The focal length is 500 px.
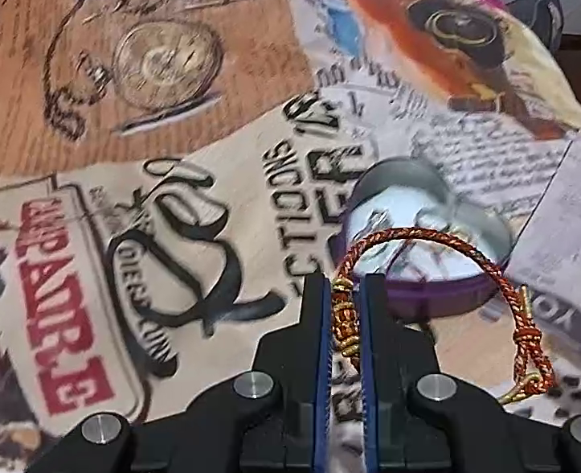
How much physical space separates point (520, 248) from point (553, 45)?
1.404m

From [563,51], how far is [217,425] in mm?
2178

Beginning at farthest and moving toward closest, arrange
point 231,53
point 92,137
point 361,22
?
1. point 361,22
2. point 231,53
3. point 92,137

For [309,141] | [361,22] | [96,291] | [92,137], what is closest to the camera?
[96,291]

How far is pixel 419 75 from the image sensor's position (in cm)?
57.2

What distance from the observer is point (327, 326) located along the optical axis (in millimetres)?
105

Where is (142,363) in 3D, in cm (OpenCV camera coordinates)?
(-7.9, 6.9, 25.1)

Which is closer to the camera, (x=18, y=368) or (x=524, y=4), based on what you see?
(x=18, y=368)

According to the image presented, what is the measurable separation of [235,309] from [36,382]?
113 mm

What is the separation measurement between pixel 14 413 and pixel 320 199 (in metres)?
0.217

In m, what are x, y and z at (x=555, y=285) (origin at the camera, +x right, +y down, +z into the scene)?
(0.155, 0.034, 0.263)

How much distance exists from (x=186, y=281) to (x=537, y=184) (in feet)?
0.828

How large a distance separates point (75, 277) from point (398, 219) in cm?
18.7

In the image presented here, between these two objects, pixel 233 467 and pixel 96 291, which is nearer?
pixel 233 467

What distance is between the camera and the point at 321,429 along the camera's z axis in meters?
0.080

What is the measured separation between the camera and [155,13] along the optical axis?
530 mm

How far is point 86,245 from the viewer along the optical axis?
27.8 centimetres

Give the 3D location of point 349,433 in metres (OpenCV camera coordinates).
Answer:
(0.024, 0.087, 0.205)

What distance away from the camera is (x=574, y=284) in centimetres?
26.2

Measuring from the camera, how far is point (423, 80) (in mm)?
567

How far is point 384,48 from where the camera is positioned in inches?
22.95

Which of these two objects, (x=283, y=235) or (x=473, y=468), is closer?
(x=473, y=468)

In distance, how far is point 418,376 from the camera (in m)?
0.088
